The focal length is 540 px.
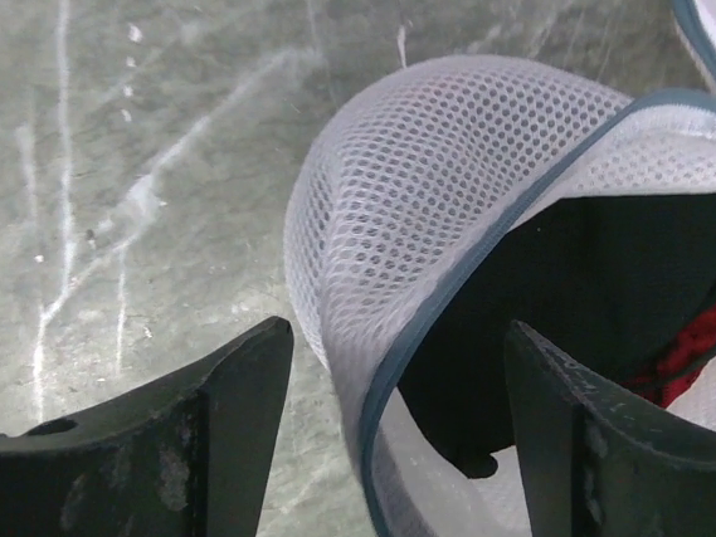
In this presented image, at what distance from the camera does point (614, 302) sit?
0.193 metres

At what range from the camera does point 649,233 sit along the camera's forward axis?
18.9cm

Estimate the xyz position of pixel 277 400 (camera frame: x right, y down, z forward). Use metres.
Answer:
(-0.019, 0.033, 0.137)

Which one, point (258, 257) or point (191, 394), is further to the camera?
point (258, 257)

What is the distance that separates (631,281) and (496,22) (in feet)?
0.404

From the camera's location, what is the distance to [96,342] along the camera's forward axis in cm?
24.3

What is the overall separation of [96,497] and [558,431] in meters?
0.067

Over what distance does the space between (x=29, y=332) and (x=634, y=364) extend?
0.790 ft

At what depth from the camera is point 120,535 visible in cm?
6.8

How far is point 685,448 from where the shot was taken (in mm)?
61

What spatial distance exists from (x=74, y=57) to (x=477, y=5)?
157 mm

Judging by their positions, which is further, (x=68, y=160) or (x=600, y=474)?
(x=68, y=160)

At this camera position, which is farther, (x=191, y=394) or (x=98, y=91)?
(x=98, y=91)

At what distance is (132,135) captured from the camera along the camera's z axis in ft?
0.719

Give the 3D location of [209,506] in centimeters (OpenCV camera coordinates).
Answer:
(-2.4, 4.0, 9.4)

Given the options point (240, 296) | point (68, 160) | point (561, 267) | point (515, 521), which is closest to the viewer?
point (515, 521)

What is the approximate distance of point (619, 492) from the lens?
6.1 cm

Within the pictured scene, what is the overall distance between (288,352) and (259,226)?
10.1 centimetres

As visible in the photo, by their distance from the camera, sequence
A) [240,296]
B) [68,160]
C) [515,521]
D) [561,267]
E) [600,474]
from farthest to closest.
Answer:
[240,296] → [68,160] → [561,267] → [515,521] → [600,474]

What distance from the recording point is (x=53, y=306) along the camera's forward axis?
235mm

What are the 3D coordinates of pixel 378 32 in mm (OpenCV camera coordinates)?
(9, -96, 220)

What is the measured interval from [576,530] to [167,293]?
0.657ft

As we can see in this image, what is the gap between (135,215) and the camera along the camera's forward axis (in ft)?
0.751
